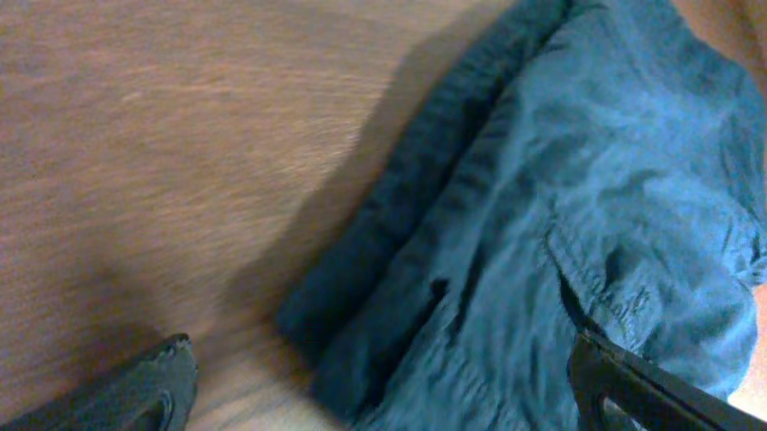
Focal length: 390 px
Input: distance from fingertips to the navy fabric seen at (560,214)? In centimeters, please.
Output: 11.7 centimeters
